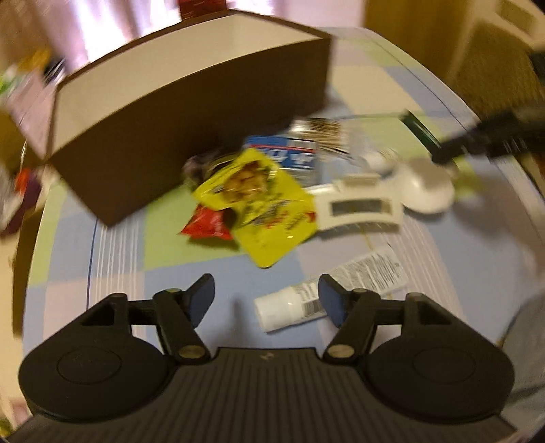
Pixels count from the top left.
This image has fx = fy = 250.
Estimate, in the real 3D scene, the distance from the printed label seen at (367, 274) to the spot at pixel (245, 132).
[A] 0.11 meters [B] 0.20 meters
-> B
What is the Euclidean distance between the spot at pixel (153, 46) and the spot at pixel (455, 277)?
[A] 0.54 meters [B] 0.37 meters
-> A
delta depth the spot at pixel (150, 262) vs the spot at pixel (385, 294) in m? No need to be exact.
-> 0.03 meters
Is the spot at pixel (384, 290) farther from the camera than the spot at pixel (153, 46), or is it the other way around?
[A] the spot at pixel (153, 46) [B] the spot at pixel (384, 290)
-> A
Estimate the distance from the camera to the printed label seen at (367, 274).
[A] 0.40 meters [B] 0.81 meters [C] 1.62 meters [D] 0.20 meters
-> D
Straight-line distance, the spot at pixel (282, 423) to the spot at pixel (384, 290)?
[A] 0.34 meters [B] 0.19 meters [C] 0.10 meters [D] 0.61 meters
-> B
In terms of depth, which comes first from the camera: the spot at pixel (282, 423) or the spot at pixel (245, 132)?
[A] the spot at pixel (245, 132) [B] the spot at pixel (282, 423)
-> B
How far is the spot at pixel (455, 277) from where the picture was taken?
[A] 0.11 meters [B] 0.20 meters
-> B
